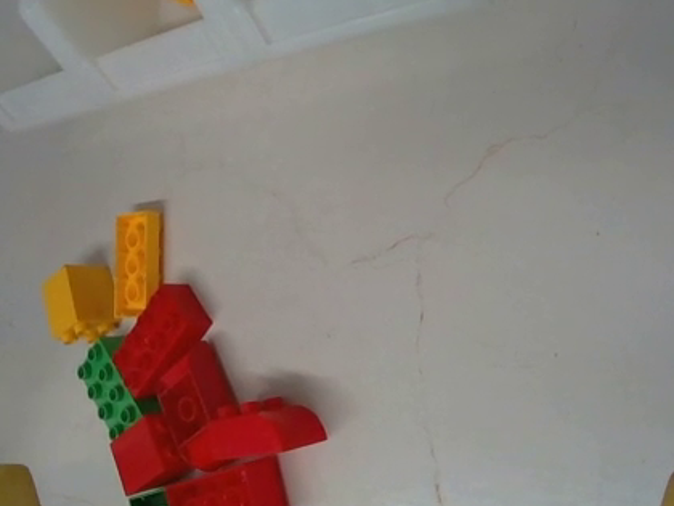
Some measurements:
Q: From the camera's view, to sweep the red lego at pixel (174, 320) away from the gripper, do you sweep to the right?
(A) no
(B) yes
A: (A)
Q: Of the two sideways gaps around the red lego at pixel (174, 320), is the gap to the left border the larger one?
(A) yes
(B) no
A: (B)
